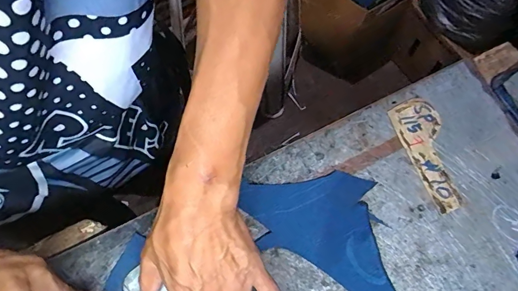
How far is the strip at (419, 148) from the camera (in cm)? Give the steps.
Edge pixels: (405, 101), (458, 208)
Real size ≈ 13.4 cm
Apparent size = √((458 - 405)² + (208 - 101)²) = 119 px
Focal length ≈ 370 px
Distance from the camera = focal length · real size / apparent size = 370 · 13.4 / 119 = 41.7 cm
